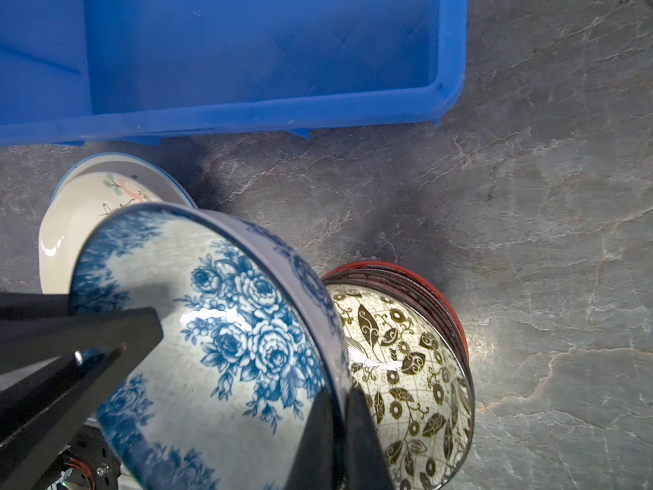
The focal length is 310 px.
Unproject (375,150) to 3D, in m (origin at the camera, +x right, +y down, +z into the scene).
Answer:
(0.040, -0.071, 0.247)

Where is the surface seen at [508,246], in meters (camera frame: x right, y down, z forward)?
(0.134, 0.001, 0.228)

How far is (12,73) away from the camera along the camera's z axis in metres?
0.26

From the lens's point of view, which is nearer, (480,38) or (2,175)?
(480,38)

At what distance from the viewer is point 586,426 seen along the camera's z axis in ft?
0.76

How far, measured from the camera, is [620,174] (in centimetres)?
20.0

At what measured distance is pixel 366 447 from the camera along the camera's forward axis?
7.1cm

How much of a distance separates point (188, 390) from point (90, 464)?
38.0 centimetres

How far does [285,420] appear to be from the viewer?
14.4 cm

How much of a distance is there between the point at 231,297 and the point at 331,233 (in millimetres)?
132

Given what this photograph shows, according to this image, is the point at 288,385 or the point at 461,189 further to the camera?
the point at 461,189

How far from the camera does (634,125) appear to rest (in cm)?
19.3

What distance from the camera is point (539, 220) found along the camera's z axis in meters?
0.22

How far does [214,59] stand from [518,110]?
0.25 metres

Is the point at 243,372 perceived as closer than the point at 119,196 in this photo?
Yes

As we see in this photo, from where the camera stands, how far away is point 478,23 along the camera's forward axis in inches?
8.31

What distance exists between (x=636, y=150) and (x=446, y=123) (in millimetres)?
120

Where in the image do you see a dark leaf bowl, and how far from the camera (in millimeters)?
(412, 381), 200 millimeters
